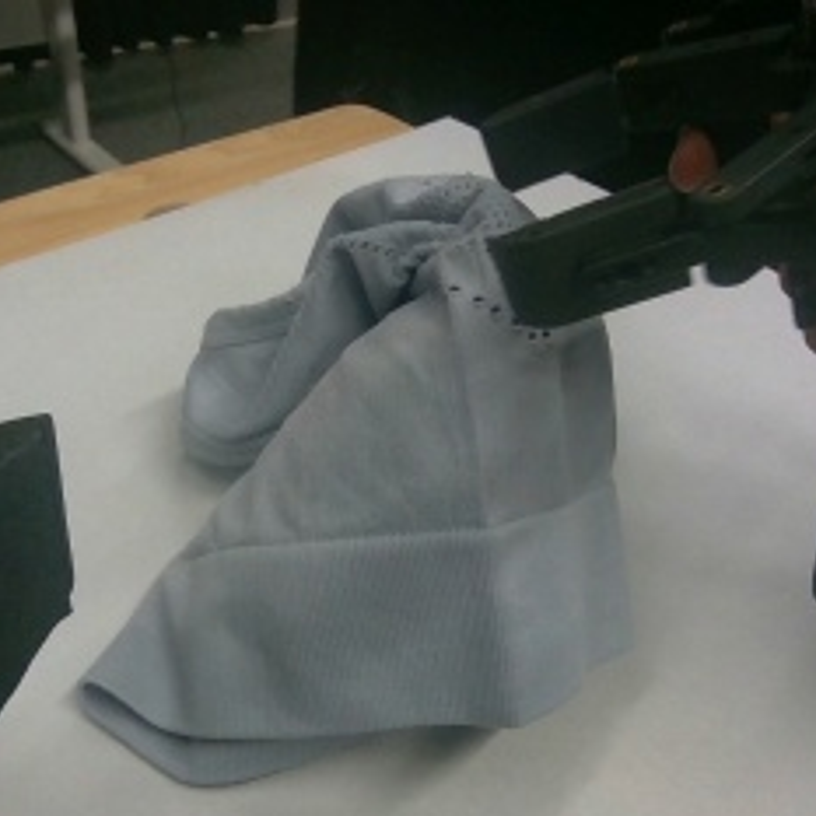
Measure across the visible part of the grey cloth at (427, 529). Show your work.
True span ≈ 12.8 cm
Edges: (268, 445), (624, 634)
Span in pixels = sqrt((624 - 268)^2 + (634 - 445)^2) = 403 px
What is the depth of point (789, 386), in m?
0.40
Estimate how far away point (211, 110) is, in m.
2.08
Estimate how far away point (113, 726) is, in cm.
23.3
